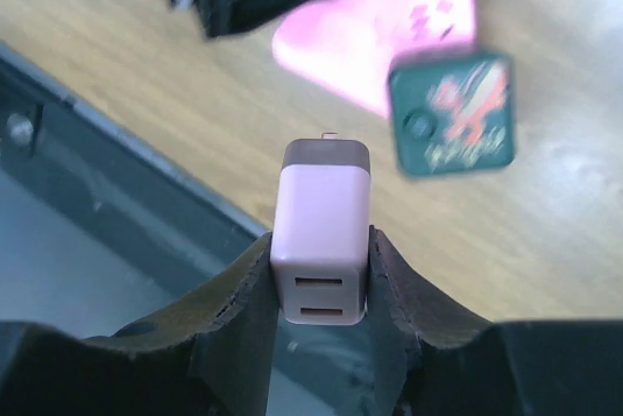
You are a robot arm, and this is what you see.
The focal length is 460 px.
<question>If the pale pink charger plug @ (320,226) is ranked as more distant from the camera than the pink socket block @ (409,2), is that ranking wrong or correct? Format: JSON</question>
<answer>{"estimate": "wrong"}</answer>
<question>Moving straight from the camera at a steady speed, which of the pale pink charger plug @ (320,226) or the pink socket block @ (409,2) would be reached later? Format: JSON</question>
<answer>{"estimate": "the pink socket block"}</answer>
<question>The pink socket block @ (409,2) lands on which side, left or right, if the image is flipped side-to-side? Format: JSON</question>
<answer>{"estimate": "left"}</answer>
